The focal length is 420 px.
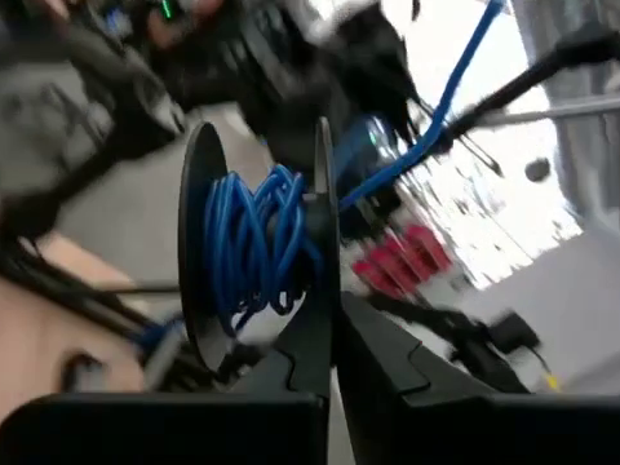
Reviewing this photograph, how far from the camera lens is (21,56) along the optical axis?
6.812ft

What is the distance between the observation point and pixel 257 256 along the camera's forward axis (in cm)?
11.0

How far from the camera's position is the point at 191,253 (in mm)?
109

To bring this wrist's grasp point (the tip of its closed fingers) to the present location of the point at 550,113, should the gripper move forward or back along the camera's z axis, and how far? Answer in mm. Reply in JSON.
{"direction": "forward", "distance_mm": 565}

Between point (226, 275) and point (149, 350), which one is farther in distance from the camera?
point (149, 350)

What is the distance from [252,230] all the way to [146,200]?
2966 millimetres

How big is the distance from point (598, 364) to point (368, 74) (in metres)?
3.426

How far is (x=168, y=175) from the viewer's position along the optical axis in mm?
3427

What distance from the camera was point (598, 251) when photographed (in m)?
3.301

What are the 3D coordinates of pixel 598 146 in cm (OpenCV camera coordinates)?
(218.2, -65.0, 324.7)

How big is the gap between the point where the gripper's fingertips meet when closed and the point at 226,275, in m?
0.029

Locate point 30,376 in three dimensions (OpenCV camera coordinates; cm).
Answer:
(-44.3, 22.8, 63.3)

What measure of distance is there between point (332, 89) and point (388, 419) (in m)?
0.265

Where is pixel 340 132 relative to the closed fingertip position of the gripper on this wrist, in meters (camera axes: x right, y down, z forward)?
(0.015, -0.088, 0.176)

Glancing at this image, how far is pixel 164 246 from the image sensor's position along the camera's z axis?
8.909 feet

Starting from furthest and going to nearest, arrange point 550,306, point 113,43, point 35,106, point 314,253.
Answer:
point 550,306, point 35,106, point 113,43, point 314,253

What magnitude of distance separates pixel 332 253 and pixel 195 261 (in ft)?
0.120

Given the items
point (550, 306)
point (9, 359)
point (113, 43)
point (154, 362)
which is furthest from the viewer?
point (550, 306)

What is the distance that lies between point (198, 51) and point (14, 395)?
1869 mm

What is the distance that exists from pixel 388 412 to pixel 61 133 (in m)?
2.775

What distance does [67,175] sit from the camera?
2.031 ft

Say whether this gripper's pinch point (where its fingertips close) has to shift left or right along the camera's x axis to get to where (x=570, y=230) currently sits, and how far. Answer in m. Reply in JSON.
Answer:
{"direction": "right", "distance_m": 2.164}

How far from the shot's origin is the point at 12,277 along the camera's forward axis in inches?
27.67

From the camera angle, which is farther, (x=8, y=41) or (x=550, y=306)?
(x=550, y=306)

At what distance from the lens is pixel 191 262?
0.109 m

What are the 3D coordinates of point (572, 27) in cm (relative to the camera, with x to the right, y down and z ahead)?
(158.3, -123.5, 258.3)

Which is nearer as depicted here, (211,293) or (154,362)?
(211,293)
